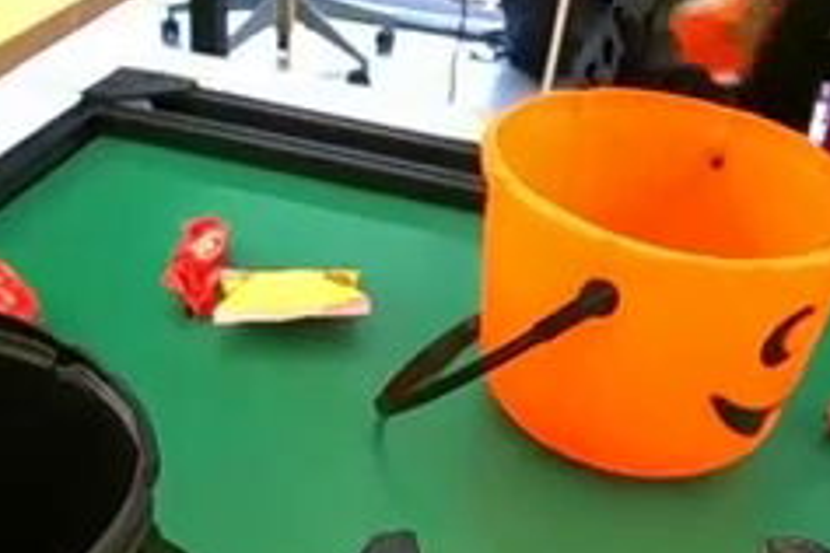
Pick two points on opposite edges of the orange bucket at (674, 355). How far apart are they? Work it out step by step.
Actual size: about 15.0 cm
Opposite edges: (485, 230), (806, 360)
Size in the image = sqrt((806 - 485)^2 + (360 - 230)^2) = 346 px
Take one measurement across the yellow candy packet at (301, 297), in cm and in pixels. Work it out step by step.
Actual size: about 7.5 cm
Opposite edges: (222, 297), (365, 297)
Size in the image = 365 - 222 = 143 px
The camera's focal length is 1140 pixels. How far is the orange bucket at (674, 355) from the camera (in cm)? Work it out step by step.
Depth = focal length * actual size / size in the image = 1140 * 15.0 / 346 = 49.4 cm
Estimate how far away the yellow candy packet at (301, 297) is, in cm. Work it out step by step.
Depth = focal length * actual size / size in the image = 1140 * 7.5 / 143 = 59.8 cm
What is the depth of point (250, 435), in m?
0.529
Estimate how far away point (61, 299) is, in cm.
60.5
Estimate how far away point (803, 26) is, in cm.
98.9
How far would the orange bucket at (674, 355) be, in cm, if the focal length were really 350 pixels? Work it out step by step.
Depth = focal length * actual size / size in the image = 350 * 15.0 / 346 = 15.2 cm
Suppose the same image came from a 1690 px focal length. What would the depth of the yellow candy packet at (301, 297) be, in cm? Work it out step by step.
Depth = focal length * actual size / size in the image = 1690 * 7.5 / 143 = 88.6 cm
